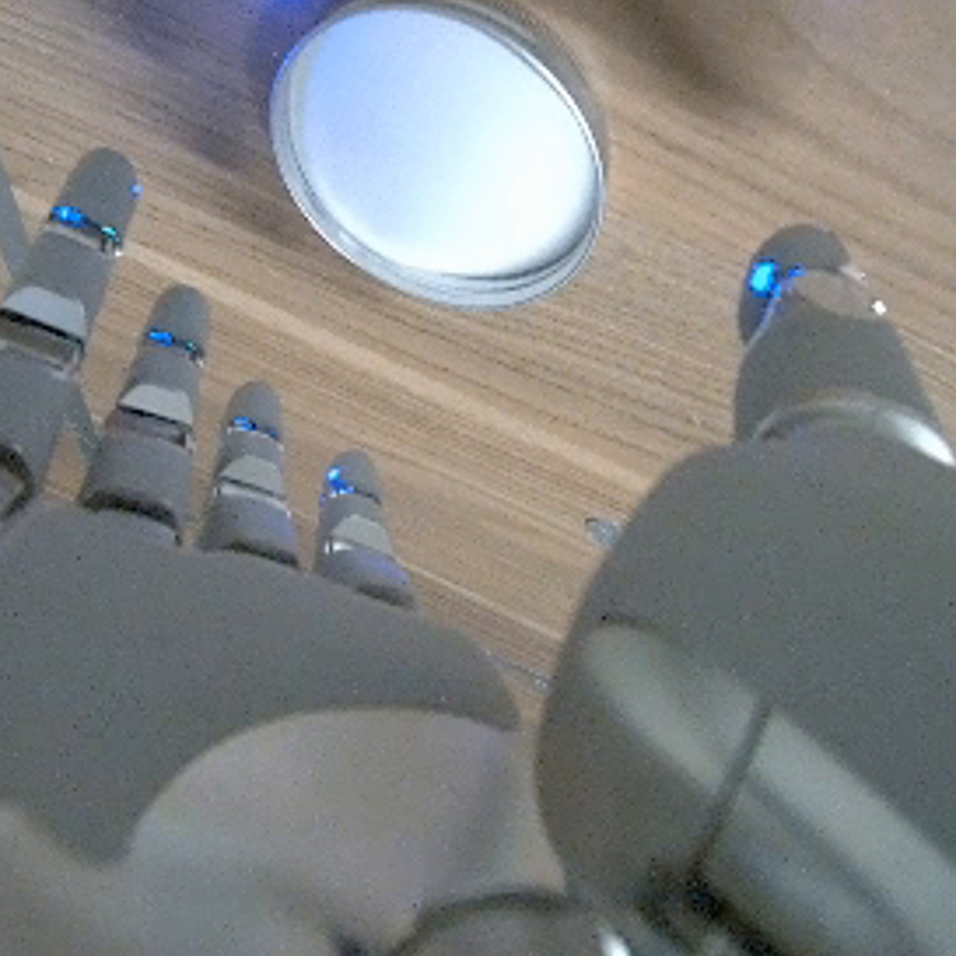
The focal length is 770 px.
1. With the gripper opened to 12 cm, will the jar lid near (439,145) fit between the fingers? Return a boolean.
True
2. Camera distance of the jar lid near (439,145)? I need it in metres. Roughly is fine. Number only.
0.18
